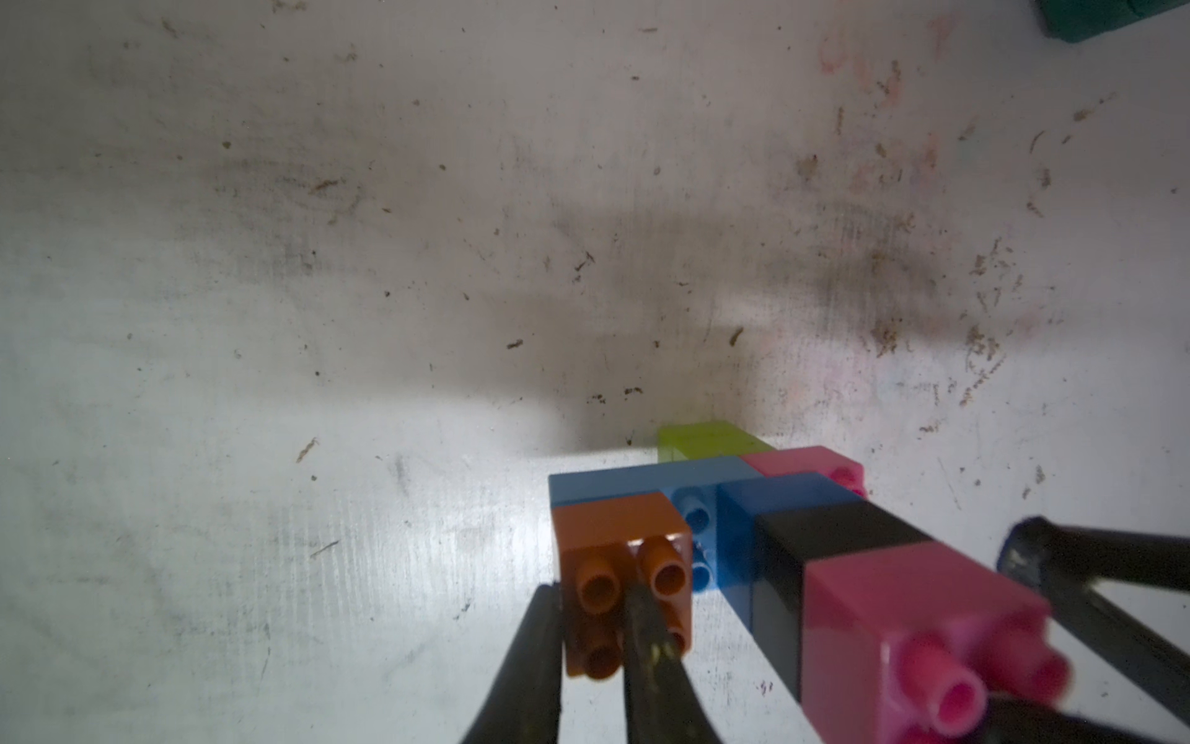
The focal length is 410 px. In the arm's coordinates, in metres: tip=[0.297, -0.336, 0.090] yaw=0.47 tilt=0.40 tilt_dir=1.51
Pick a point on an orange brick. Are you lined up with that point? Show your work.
Orange brick: at (625, 544)
Spot straight below the gripper: (592, 606)
Gap right in the image ≈ 0.006 m
Gap up in the image ≈ 0.017 m
Image right, in the arm's axes = (cos(yaw), sin(yaw)) = (cos(0.47), sin(0.47)) = (0.892, 0.453)
Image up, in the arm's axes = (-sin(yaw), cos(yaw)) = (-0.453, 0.892)
Move = gap right · image right + gap up · image up = 0.006 · (0.892, 0.453) + 0.017 · (-0.453, 0.892) = (-0.002, 0.018) m
New position = tip + move = (0.297, -0.336) + (-0.002, 0.018) = (0.295, -0.318) m
Length of the move = √((-0.002)² + 0.018²) = 0.018 m
Lined up (within 0.02 m)? 0.018 < 0.02, so yes
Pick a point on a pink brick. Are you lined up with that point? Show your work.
Pink brick: at (911, 618)
Spot straight below the gripper: (592, 606)
Gap right in the image ≈ 0.042 m
Gap up in the image ≈ 0.018 m (as if seen from straight overhead; perspective puts the point's pixel below the landing spot)
Image right, in the arm's axes = (cos(yaw), sin(yaw)) = (cos(0.47), sin(0.47)) = (0.892, 0.453)
Image up, in the arm's axes = (-sin(yaw), cos(yaw)) = (-0.453, 0.892)
Move = gap right · image right + gap up · image up = 0.042 · (0.892, 0.453) + 0.018 · (-0.453, 0.892) = (0.029, 0.035) m
New position = tip + move = (0.297, -0.336) + (0.029, 0.035) = (0.326, -0.301) m
Length of the move = √(0.029² + 0.035²) = 0.045 m
Lined up (within 0.02 m)? 0.045 ≥ 0.02, so no
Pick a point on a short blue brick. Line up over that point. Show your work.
Short blue brick: at (745, 500)
Spot straight below the gripper: (592, 606)
Gap right in the image ≈ 0.040 m
Gap up in the image ≈ 0.019 m
Image right, in the arm's axes = (cos(yaw), sin(yaw)) = (cos(0.47), sin(0.47)) = (0.892, 0.453)
Image up, in the arm's axes = (-sin(yaw), cos(yaw)) = (-0.453, 0.892)
Move = gap right · image right + gap up · image up = 0.040 · (0.892, 0.453) + 0.019 · (-0.453, 0.892) = (0.027, 0.035) m
New position = tip + move = (0.297, -0.336) + (0.027, 0.035) = (0.324, -0.301) m
Length of the move = √(0.027² + 0.035²) = 0.044 m
Lined up to begin with (within 0.02 m)? 0.044 ≥ 0.02, so no
